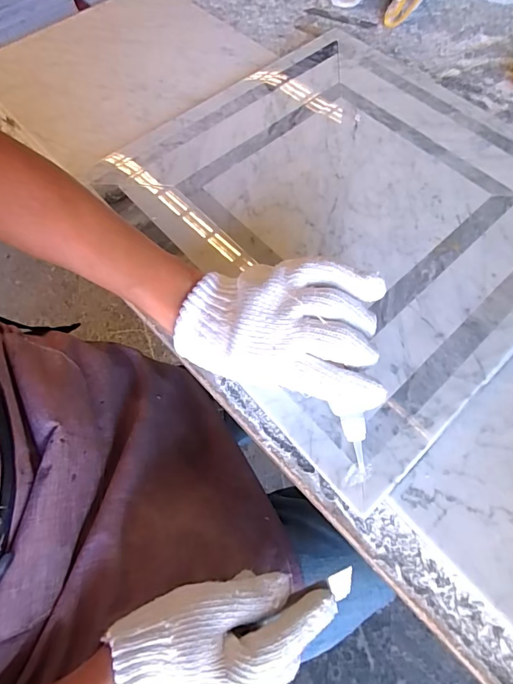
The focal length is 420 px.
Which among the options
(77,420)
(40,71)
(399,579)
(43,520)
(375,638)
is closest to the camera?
(399,579)

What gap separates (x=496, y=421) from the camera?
32.2 cm

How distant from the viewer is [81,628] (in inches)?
13.21

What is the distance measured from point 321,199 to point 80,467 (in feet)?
1.055

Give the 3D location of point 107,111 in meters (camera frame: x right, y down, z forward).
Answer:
(-0.173, -0.273, 0.474)

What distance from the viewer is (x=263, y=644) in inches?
11.83

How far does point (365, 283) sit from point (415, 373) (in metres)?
0.097

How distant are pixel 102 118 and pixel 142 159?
10.3 centimetres

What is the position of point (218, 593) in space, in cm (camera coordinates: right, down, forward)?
(-2.5, 16.9, 31.3)

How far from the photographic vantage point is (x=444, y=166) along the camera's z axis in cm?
40.1

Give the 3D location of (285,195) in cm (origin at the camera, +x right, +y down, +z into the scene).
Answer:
(2.9, -14.5, 39.6)

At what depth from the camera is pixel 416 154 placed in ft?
1.340

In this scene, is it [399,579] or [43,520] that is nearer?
[399,579]

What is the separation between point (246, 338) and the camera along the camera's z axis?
0.877 feet

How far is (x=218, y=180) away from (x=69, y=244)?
0.169 m

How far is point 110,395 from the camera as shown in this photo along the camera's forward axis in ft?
1.502

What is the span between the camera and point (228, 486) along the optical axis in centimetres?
45.3

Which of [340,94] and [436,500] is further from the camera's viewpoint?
[340,94]

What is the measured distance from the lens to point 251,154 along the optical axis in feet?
1.374

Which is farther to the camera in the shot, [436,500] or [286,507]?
[286,507]

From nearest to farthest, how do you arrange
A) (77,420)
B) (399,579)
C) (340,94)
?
(399,579) → (77,420) → (340,94)

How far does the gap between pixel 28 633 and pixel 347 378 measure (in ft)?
0.906

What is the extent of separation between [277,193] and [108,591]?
14.24 inches
